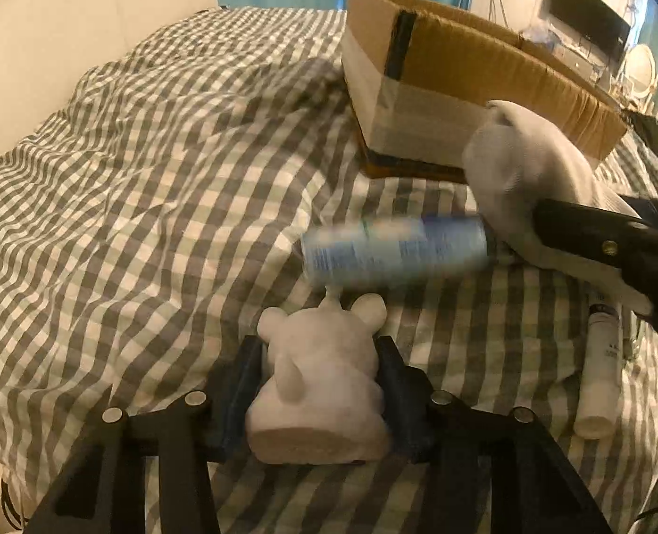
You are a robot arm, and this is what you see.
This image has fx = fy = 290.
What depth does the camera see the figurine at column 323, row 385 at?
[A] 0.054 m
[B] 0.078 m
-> B
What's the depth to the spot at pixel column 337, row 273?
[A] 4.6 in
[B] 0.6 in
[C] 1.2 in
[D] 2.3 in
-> A
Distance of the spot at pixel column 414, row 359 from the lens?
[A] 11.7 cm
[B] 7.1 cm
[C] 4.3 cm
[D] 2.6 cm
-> A
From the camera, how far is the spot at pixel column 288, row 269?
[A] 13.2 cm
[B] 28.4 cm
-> A
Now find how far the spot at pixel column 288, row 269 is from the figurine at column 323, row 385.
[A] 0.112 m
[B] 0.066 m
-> B
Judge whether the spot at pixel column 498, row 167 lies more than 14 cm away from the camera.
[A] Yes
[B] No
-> B
